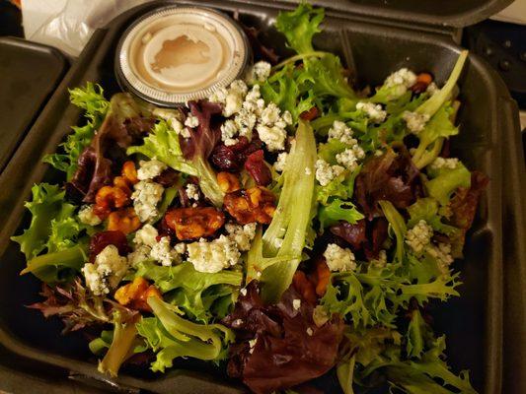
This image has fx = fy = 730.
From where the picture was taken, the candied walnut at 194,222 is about 34.0 cm away.
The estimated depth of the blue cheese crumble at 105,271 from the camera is 33.0 cm.
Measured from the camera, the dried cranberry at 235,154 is 35.8 cm away.
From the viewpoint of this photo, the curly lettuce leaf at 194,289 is 33.2 cm away.
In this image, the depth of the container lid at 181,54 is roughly 40.5 cm.
